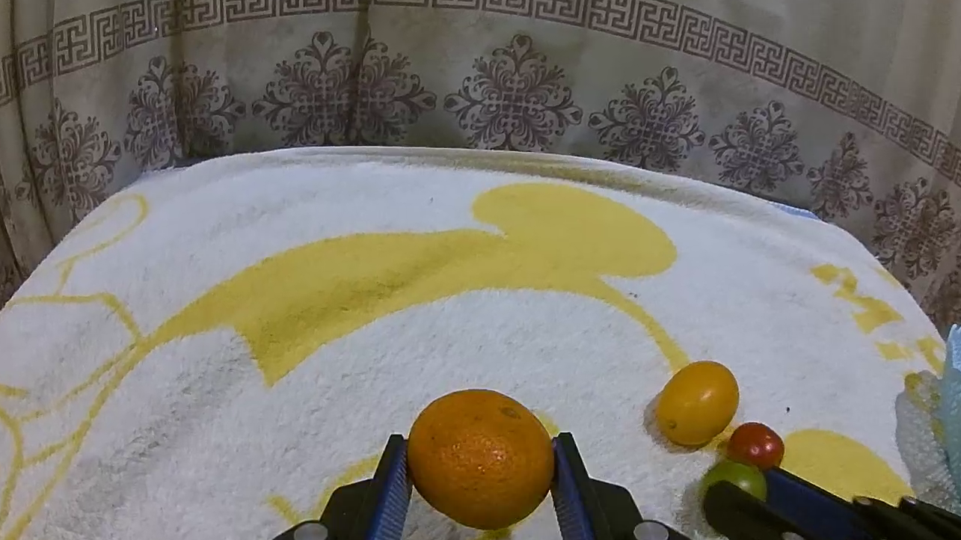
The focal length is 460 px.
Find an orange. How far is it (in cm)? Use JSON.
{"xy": [479, 451], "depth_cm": 10.3}
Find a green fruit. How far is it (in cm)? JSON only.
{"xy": [740, 475], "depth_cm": 15.2}
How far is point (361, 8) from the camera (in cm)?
34.1
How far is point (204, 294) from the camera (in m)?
0.218
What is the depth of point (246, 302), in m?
0.216
